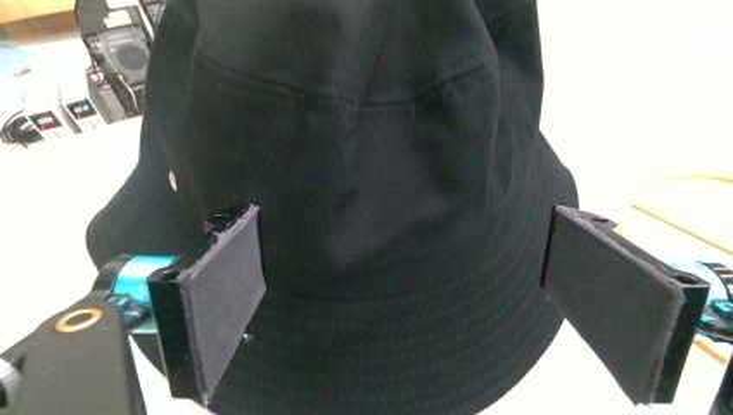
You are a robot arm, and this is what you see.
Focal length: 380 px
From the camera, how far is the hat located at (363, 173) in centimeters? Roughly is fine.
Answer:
13 centimetres from the camera.
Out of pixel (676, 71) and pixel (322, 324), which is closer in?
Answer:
Should be pixel (322, 324).
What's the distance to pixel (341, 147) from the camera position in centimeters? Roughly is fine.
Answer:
Maybe 13 centimetres.
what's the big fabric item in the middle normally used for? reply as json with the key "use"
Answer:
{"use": "wearing on the head, often for shade from the sun"}
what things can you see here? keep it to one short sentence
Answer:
a black bucket hat between two dark gripper pads, a yellow cable, and some electronics in the background.
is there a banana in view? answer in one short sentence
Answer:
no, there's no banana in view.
